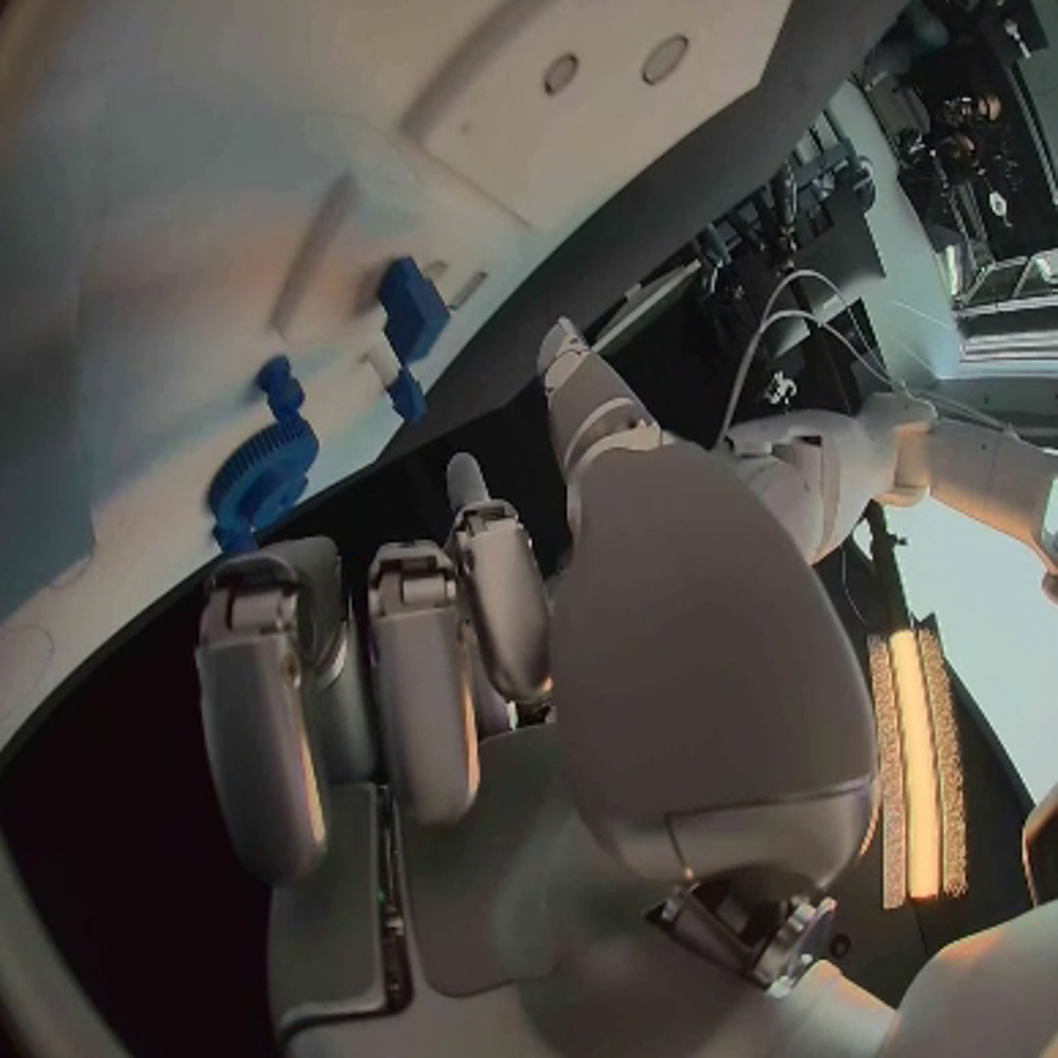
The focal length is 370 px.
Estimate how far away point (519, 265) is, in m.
0.202
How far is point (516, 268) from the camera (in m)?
0.203
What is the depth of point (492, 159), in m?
0.098
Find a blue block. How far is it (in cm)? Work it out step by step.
Position in the image: (413, 309)
Edge pixels: (390, 269), (430, 350)
Apparent span = sqrt((430 - 390)**2 + (350 - 269)**2) = 90 px
Physical span ~ 2.9 cm
Distance from the camera = focal length * physical span / apparent span = 370 * 2.9 / 90 = 11.9 cm
